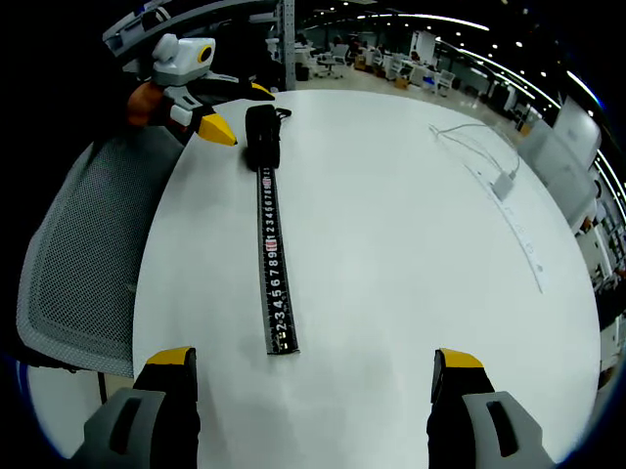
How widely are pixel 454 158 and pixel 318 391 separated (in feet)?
1.439

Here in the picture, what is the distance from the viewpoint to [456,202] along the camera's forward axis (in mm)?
249

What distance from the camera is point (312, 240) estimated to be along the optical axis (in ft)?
0.692

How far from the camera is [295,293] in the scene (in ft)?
0.597

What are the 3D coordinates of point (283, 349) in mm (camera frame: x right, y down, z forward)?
(-24, 77, 144)

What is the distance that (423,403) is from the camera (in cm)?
12.7

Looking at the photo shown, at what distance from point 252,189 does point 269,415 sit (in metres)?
0.252

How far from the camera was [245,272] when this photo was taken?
19.2 centimetres

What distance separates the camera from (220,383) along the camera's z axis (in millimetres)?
137

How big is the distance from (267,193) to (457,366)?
0.777 ft

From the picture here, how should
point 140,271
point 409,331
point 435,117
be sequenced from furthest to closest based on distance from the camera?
point 435,117, point 140,271, point 409,331

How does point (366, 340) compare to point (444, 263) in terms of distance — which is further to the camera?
point (444, 263)

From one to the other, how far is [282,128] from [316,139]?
81mm

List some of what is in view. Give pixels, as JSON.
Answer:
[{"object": "grey mesh chair", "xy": [78, 264]}]

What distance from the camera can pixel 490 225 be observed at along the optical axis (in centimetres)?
23.2

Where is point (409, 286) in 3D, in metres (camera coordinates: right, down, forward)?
(0.093, 0.037, 0.186)

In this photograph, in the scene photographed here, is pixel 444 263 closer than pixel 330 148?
Yes

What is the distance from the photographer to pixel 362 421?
0.405ft
